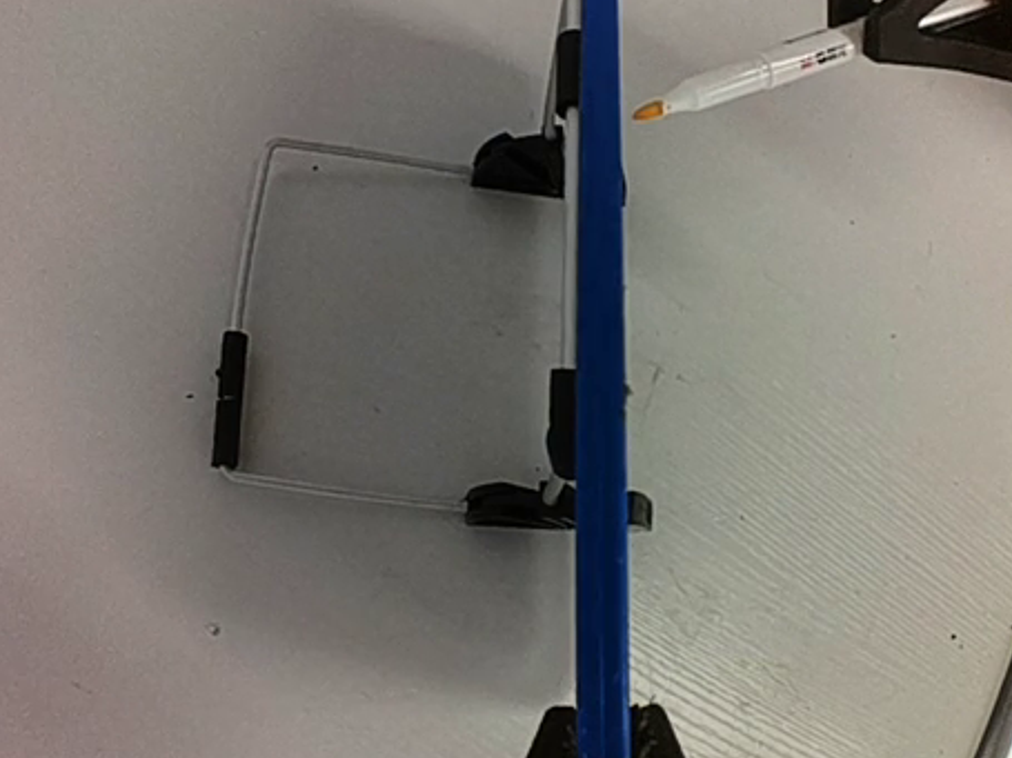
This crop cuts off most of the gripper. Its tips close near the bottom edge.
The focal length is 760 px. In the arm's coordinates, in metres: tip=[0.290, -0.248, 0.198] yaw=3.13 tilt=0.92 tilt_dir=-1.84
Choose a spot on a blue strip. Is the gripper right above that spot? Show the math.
Blue strip: at (603, 647)
Going straight down, the gripper lands at: (453, 690)
Gap right in the image: about -0.008 m (measured parallel to the ground, though from here the point appears right of the landing spot)
Gap up in the image: about 0.011 m
Image right, in the arm's axes = (cos(yaw), sin(yaw)) = (cos(3.13), sin(3.13)) = (-1.000, 0.012)
Image up, in the arm's axes = (-sin(yaw), cos(yaw)) = (-0.012, -1.000)
Move = gap right * image right + gap up * image up = -0.008 * (-1.000, 0.012) + 0.011 * (-0.012, -1.000) = (0.008, -0.011) m
New position = tip + move = (0.290, -0.248) + (0.008, -0.011) = (0.298, -0.259) m
Length of the move = sqrt(0.008^2 + (-0.011)^2) = 0.014 m
Lined up (within 0.02 m)? 0.014 < 0.02, so yes
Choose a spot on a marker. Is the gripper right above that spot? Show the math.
Marker: at (812, 54)
Going straight down, the gripper lands at: (453, 690)
Gap right in the image: about 0.055 m
Gap up in the image: about 0.149 m
Image right, in the arm's axes = (cos(yaw), sin(yaw)) = (cos(3.13), sin(3.13)) = (-1.000, 0.012)
Image up, in the arm's axes = (-sin(yaw), cos(yaw)) = (-0.012, -1.000)
Move = gap right * image right + gap up * image up = 0.055 * (-1.000, 0.012) + 0.149 * (-0.012, -1.000) = (-0.057, -0.148) m
New position = tip + move = (0.290, -0.248) + (-0.057, -0.148) = (0.233, -0.396) m
Length of the move = sqrt((-0.057)^2 + (-0.148)^2) = 0.159 m
Lined up (within 0.02 m)? 0.159 >= 0.02, so no
